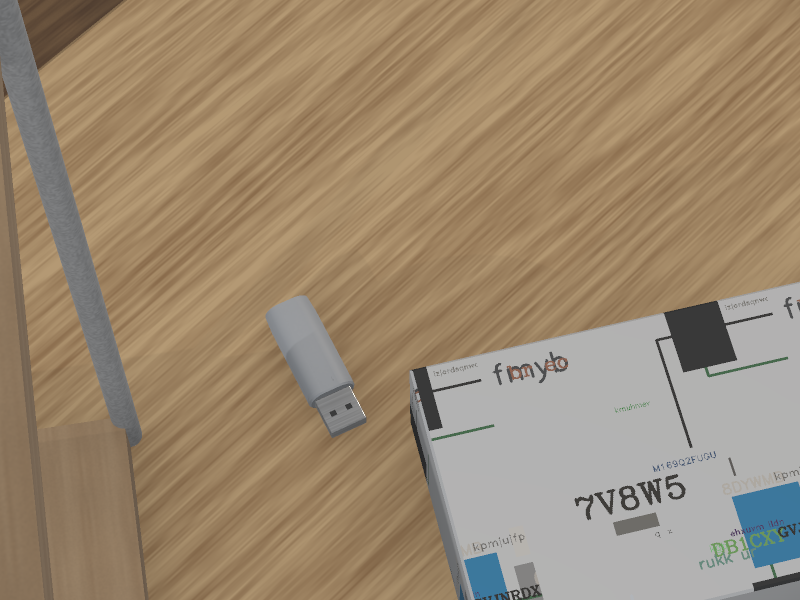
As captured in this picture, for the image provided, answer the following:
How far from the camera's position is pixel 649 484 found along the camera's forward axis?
0.662m

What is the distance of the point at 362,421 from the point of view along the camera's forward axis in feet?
2.328

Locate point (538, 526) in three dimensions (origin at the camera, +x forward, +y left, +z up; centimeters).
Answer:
(65.7, -4.0, -6.5)

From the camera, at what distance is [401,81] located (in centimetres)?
77.0

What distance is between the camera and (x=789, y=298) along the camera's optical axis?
68.8 cm

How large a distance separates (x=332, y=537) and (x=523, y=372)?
7.9cm

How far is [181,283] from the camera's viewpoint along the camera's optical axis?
0.737m

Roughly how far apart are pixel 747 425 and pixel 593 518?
0.054 meters

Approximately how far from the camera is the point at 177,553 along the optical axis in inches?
27.45

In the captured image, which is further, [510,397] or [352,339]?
[352,339]

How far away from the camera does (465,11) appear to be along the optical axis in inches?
30.76

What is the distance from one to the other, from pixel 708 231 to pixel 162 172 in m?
0.179

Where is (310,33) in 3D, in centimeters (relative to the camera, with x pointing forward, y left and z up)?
(77.8, 3.0, 9.0)

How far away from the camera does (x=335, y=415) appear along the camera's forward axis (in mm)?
708

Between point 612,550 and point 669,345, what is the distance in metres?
0.067

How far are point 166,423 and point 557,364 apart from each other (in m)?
0.126

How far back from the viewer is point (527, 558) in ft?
2.141

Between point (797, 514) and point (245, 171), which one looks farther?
point (245, 171)

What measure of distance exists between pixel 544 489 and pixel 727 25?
200mm

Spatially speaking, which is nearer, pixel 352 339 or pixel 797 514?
pixel 797 514

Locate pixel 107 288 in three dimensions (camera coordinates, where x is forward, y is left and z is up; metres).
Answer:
(0.737, 0.094, 0.004)
